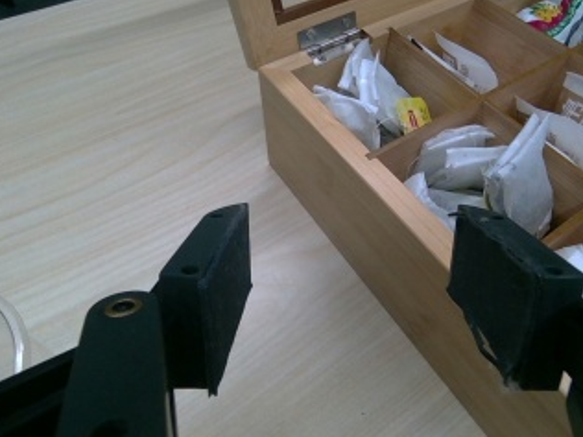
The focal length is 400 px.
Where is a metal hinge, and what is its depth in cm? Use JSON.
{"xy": [329, 39], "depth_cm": 22.0}
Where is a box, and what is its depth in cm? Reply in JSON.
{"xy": [388, 235], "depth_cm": 16.9}
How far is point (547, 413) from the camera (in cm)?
13.3
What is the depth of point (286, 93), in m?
0.19
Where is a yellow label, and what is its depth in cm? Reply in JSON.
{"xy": [412, 107], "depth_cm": 20.7}
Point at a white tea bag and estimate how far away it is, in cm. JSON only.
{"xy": [355, 113], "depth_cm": 18.8}
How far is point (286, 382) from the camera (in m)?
0.19
